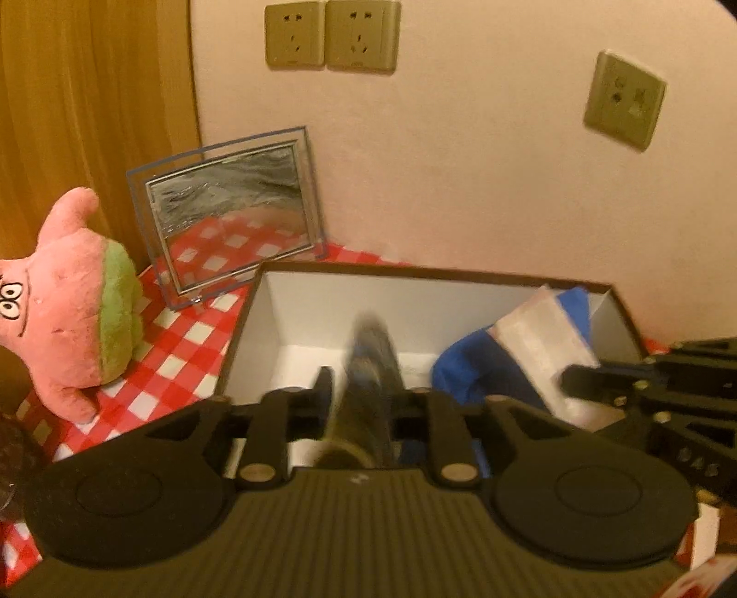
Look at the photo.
Estimate the distance between the camera and pixel [222, 428]. A rough figure will do. 3 inches or so.
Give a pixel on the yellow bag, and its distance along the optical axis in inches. I don't see any yellow bag in this image.
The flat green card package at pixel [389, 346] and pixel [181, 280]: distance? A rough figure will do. This photo doesn't show any flat green card package.
box visible? Yes or no? yes
